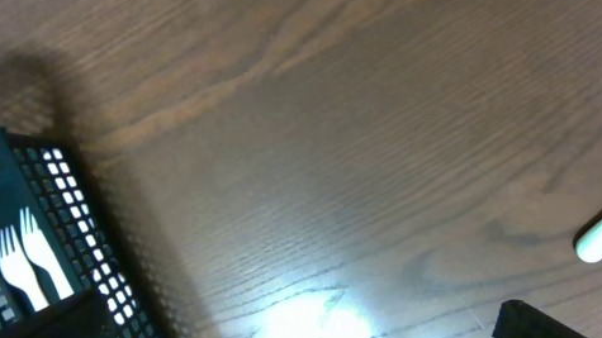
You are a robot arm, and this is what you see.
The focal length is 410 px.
Of the point at (41,219) and the point at (121,180), which has the smaller depth? Answer: the point at (41,219)
Report the depth value at the point at (6,125). Answer in centimeters. Answer: 34.7 cm
How far is the point at (175,138) from where the picture was taken (centimeters)? Answer: 33.8 cm
Give the depth of the point at (385,108) relative to the camera. Answer in centimeters. Answer: 32.3 cm
Under 80 cm from the camera, the point at (8,234)? Answer yes or no. Answer: yes
